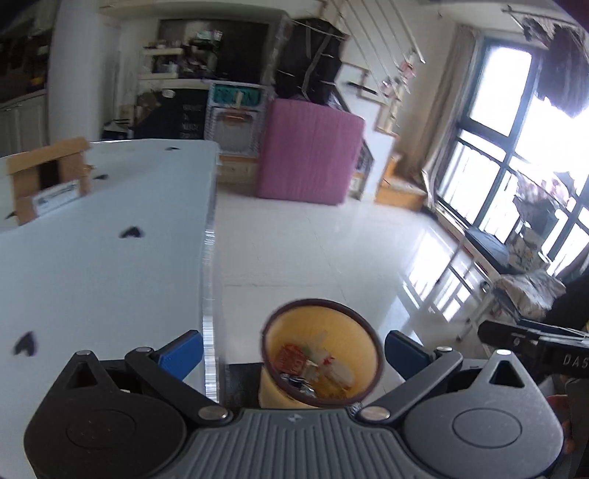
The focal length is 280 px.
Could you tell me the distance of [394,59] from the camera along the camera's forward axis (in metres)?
1.608

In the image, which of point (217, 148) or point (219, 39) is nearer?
point (217, 148)

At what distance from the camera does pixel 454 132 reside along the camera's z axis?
2227 mm

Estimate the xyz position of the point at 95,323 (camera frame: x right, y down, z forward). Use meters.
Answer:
(-0.156, 0.042, 0.173)

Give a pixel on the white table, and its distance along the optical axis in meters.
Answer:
(91, 266), 0.216 meters

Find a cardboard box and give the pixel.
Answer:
[43,176]

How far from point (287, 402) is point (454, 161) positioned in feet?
9.398

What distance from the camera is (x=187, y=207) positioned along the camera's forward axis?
32.9 centimetres

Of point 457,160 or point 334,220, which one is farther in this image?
point 457,160

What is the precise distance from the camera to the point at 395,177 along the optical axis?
2.603 metres

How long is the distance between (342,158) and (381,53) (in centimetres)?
97.1

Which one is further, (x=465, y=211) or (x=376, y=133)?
(x=465, y=211)

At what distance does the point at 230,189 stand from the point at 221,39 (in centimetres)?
135.4

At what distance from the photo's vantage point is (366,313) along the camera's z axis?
133.6 cm

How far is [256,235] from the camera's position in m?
1.654

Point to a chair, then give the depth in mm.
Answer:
(490, 258), 1296 mm

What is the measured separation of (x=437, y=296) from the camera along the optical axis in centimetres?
158.1

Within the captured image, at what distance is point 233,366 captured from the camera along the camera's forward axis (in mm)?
719

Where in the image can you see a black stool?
(240,383)

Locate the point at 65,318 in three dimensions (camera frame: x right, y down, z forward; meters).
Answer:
(-0.186, 0.041, 0.166)

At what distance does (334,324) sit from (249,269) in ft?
2.804
